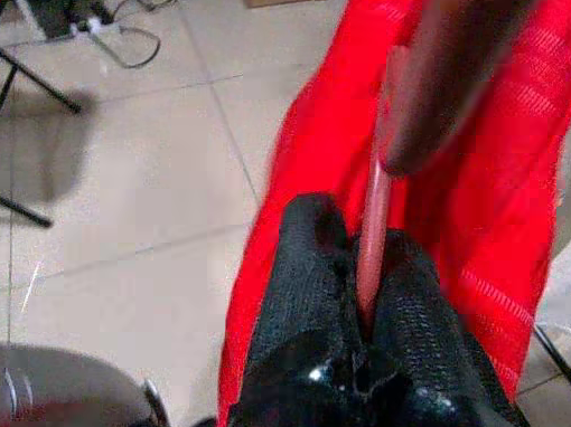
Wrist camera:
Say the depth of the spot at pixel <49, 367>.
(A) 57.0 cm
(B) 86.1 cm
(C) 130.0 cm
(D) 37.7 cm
D
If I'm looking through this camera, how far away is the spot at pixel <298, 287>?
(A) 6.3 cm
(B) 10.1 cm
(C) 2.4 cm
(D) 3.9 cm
A
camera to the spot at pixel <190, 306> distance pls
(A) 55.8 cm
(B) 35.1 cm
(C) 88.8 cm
C
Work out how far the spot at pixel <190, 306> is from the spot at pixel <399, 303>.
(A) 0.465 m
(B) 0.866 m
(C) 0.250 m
B
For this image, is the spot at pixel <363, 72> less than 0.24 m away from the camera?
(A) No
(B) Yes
B
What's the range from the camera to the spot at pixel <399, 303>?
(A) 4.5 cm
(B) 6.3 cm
B
